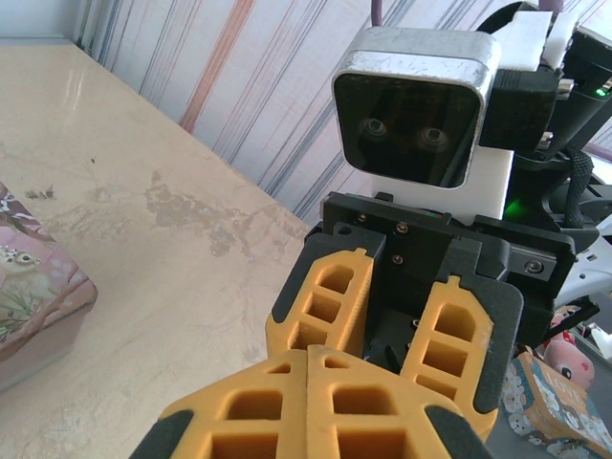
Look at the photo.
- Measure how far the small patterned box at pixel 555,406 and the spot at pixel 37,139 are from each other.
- 88.4cm
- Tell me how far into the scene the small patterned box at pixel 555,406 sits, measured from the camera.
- 61.3cm
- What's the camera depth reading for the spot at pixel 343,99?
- 11.4cm
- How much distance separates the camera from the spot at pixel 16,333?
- 24.9cm
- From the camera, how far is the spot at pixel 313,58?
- 65.3cm
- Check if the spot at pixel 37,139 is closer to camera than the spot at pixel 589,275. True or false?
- False
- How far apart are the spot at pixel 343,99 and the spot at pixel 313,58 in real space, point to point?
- 59.7cm
